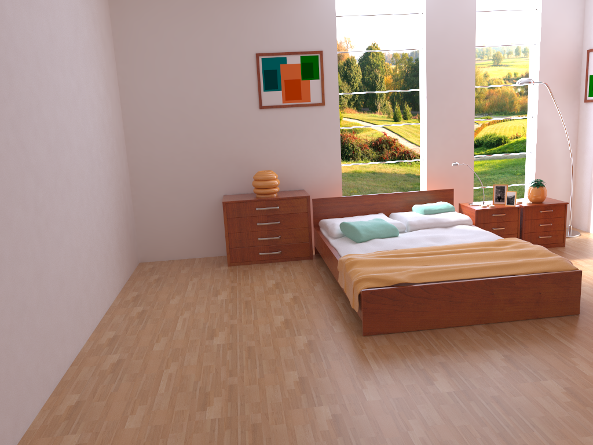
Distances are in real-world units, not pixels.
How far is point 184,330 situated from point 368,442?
1647 millimetres

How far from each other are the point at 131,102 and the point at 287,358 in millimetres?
3094

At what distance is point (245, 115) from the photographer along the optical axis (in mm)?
4990

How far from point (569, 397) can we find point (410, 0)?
5.94 m

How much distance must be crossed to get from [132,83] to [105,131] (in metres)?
0.84

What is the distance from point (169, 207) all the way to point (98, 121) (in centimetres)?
129

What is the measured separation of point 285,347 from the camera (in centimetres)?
307

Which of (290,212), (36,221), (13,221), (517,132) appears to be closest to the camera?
(13,221)

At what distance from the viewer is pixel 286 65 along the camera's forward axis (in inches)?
195

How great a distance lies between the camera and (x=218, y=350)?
308 centimetres

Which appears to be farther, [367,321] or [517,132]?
[517,132]

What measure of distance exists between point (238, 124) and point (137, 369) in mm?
2774

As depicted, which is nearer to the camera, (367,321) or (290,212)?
(367,321)

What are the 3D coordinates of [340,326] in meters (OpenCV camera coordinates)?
(0.29, 0.67, 3.33)

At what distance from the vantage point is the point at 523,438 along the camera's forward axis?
2113 mm

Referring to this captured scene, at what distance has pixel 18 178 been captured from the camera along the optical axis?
2486 millimetres

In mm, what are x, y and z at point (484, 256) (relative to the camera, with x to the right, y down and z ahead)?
(1296, 234, 3542)

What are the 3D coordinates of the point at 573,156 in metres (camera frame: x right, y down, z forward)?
(2.95, -0.70, 5.47)

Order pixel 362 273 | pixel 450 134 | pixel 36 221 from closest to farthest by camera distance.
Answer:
pixel 36 221
pixel 362 273
pixel 450 134

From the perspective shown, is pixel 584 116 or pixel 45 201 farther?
pixel 584 116

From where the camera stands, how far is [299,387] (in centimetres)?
261

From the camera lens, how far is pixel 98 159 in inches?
154

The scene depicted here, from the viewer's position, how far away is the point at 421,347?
298 cm
